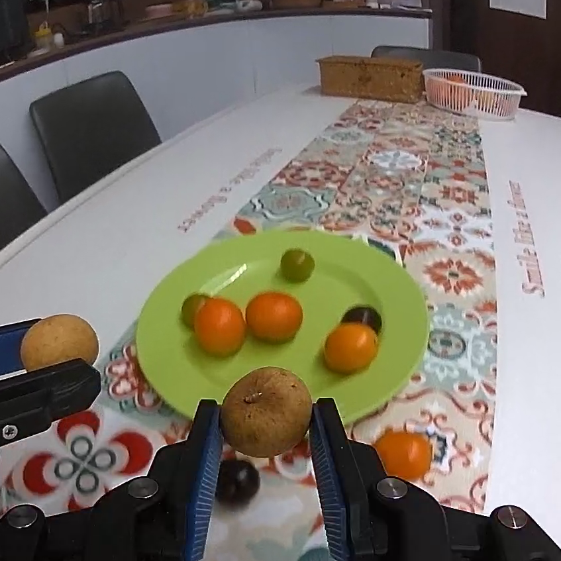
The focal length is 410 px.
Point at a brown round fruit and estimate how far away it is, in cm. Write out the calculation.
Position in the image: (265, 409)
Edges: (266, 366), (266, 458)
Span in the image = 458 - 366 = 92 px
Actual span ~ 2.6 cm
Depth = focal length * actual span / span in the image = 410 * 2.6 / 92 = 11.6 cm
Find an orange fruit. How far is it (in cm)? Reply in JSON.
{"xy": [403, 452], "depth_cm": 20.0}
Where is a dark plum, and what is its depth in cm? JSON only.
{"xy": [236, 481], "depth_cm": 20.3}
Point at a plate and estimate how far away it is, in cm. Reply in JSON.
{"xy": [167, 348], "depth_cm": 29.3}
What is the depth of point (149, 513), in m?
0.072
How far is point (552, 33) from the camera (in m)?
1.442
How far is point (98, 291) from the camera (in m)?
0.385
